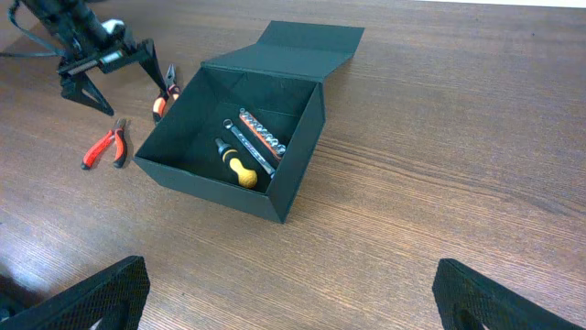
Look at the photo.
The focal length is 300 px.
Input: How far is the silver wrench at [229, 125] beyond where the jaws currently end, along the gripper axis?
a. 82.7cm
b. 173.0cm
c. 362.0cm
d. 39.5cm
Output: d
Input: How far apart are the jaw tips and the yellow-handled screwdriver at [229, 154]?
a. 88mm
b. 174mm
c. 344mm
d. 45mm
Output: c
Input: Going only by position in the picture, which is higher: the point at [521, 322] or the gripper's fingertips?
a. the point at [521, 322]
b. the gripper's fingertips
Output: b
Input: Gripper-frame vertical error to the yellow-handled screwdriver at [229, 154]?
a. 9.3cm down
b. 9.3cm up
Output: a
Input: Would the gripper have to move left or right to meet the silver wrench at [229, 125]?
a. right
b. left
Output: b
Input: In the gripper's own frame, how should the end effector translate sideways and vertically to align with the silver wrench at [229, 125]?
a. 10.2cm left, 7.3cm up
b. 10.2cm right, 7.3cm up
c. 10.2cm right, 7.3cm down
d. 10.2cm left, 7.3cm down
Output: d
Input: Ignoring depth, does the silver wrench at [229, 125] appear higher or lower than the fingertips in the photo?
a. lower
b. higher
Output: b
